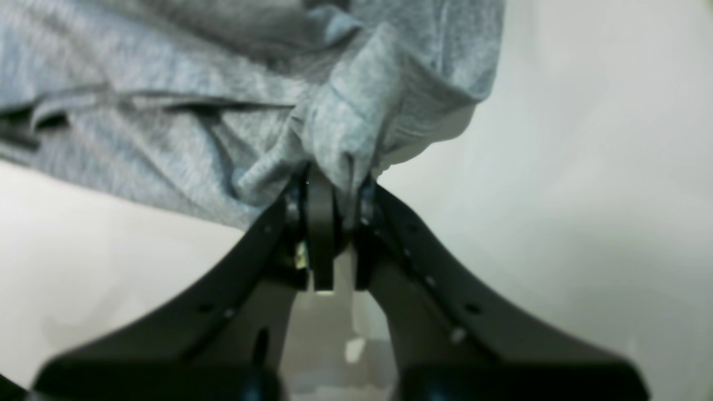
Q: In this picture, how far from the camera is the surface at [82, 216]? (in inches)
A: approx. 4.9 in
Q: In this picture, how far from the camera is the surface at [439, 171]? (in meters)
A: approx. 0.117 m
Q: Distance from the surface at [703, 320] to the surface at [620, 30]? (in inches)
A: approx. 4.6 in
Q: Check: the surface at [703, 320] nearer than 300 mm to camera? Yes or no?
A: yes
